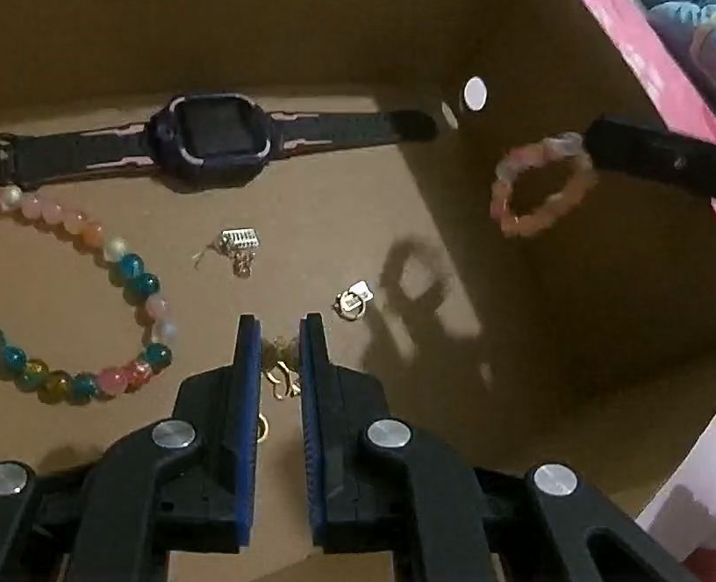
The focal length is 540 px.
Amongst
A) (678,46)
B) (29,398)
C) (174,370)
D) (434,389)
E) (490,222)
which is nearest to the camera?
(29,398)

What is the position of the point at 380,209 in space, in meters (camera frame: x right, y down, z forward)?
(0.011, -0.039, 0.256)

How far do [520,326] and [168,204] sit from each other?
0.598ft

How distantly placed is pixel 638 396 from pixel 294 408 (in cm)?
16.1

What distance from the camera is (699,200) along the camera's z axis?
206mm

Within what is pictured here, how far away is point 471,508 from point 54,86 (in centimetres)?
20.4

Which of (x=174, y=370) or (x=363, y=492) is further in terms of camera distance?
(x=174, y=370)

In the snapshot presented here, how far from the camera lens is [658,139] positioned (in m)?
0.162

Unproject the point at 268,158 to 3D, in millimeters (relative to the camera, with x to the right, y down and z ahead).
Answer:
(-38, -57, 225)

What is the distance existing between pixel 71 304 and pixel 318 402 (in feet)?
0.400

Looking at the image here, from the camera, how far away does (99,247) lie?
0.600 ft

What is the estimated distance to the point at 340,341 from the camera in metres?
0.220

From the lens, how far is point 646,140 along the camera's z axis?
0.538 feet

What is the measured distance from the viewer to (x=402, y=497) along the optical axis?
0.075m

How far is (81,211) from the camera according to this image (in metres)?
0.184

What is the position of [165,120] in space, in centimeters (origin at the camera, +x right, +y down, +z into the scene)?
(-7.8, -6.8, 20.1)

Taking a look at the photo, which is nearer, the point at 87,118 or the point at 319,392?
the point at 319,392

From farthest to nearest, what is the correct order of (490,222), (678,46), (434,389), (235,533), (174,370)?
(678,46)
(490,222)
(434,389)
(174,370)
(235,533)

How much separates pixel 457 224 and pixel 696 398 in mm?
150

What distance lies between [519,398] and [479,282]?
2.46 inches

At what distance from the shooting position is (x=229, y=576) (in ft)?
0.547

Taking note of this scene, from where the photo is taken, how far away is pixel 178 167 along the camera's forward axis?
0.666ft

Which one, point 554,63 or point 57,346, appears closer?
point 57,346
